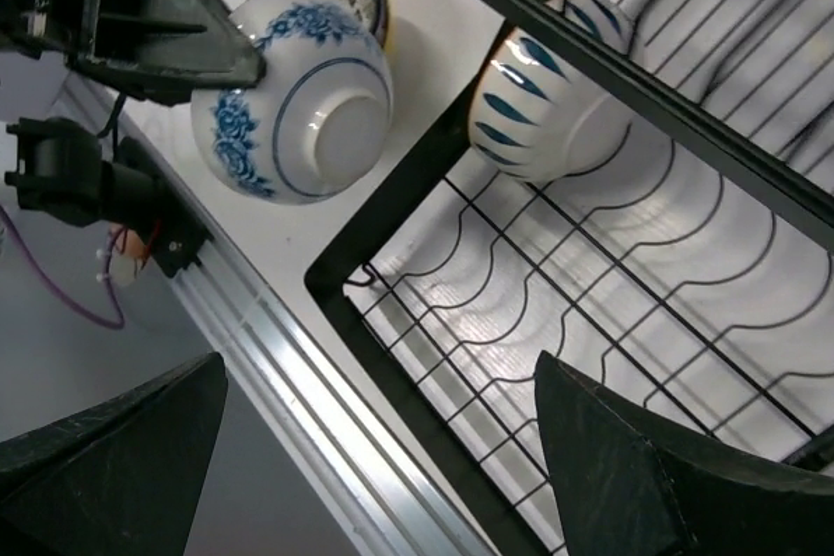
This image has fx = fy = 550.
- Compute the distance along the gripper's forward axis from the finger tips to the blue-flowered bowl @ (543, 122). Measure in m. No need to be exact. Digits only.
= 0.18
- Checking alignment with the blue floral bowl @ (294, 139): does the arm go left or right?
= left
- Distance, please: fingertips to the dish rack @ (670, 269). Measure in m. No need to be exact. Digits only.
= 0.25
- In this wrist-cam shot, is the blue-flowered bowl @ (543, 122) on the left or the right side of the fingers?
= right
